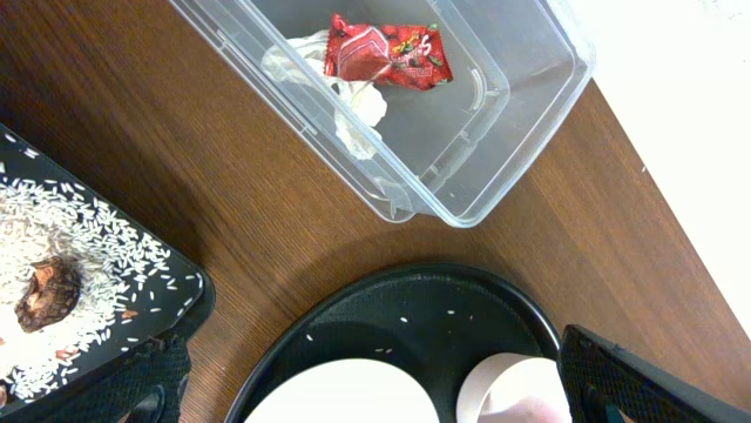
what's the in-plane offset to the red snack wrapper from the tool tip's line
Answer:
0.009 m right and 0.052 m up to line up with the red snack wrapper.
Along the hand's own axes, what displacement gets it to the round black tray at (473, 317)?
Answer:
In gripper coordinates, the offset from the fingertips to the round black tray at (473, 317) is 0.094 m right, 0.185 m down and 0.219 m forward.
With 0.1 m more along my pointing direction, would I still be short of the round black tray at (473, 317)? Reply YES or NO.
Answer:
YES
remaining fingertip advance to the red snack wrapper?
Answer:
It's 0.261 m.
